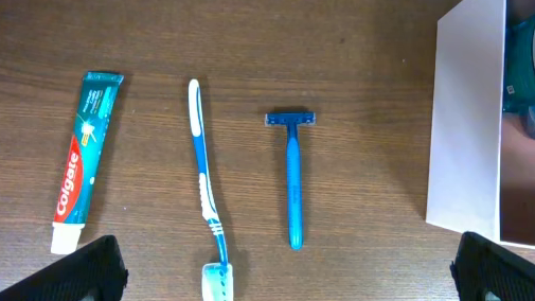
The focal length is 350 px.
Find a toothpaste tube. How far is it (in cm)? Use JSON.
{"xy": [102, 83], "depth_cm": 28.3}
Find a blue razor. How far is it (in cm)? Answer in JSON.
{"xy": [297, 119], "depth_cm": 29.4}
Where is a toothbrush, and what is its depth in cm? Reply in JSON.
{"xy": [217, 271], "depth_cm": 27.2}
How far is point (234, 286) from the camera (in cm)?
28.2
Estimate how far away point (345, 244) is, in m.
0.294
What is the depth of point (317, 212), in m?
0.295
